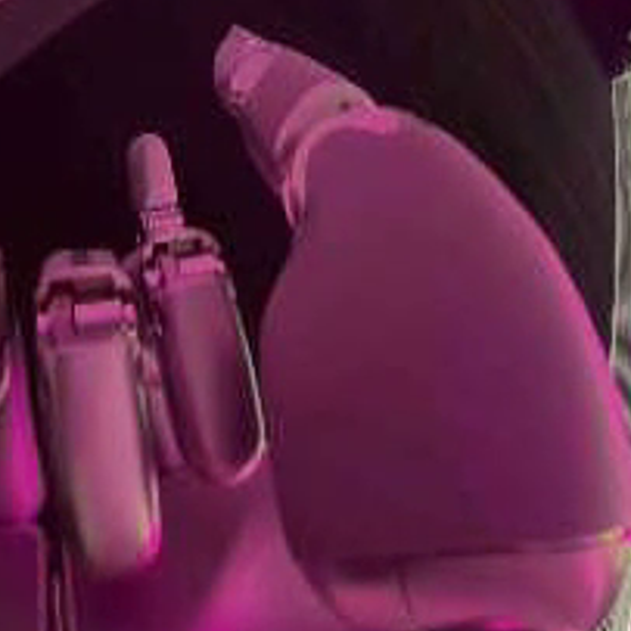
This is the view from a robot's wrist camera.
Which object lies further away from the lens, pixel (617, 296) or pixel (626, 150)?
Pixel (626, 150).
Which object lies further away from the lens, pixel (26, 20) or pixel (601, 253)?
Pixel (601, 253).
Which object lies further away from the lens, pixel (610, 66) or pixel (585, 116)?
Pixel (610, 66).
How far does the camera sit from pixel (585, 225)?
About 1.46 metres.
